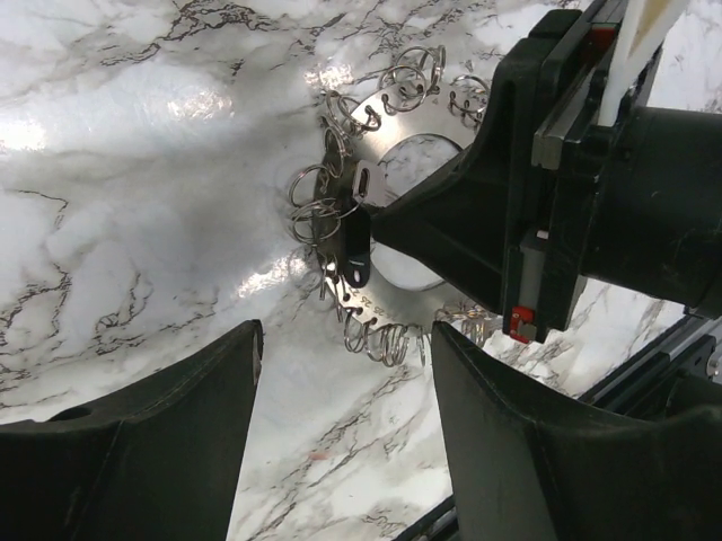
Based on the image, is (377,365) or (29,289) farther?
(377,365)

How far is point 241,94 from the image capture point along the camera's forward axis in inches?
7.19

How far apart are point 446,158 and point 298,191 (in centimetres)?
9.2

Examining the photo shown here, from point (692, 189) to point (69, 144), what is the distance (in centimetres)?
19.5

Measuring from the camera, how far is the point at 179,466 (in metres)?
0.082

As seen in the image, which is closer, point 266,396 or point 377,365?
point 266,396

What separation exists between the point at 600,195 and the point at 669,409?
446 mm

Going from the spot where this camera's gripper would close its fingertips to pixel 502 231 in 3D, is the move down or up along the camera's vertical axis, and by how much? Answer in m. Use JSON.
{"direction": "up", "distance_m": 0.035}

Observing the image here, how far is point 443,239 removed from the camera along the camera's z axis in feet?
0.616

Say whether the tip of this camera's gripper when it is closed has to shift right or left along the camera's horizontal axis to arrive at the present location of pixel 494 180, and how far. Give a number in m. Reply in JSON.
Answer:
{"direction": "right", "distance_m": 0.050}

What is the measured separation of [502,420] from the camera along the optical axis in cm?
7.3

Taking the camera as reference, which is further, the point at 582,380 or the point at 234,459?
the point at 582,380

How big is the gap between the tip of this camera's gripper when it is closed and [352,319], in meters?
0.086

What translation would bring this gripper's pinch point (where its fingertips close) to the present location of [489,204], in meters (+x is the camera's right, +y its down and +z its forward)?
(0.052, -0.045, 0.011)

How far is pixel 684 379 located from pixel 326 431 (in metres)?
0.421

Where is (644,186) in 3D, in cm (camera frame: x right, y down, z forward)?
(7.6, -2.4, 11.9)

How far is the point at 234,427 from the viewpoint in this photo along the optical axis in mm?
115

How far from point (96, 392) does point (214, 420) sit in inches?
4.13

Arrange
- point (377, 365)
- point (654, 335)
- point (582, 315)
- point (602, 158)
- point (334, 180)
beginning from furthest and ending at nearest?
point (654, 335) > point (582, 315) > point (377, 365) > point (334, 180) > point (602, 158)

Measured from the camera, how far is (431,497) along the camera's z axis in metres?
0.299

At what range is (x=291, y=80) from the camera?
193mm

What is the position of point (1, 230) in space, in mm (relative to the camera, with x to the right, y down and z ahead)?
(-123, -15, 149)

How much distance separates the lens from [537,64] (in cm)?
11.2

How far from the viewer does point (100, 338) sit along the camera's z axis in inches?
6.75

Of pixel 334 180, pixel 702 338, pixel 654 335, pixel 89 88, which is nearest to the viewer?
pixel 89 88

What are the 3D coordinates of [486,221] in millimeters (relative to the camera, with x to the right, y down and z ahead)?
(46, -20, 166)

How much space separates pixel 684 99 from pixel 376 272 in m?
0.344
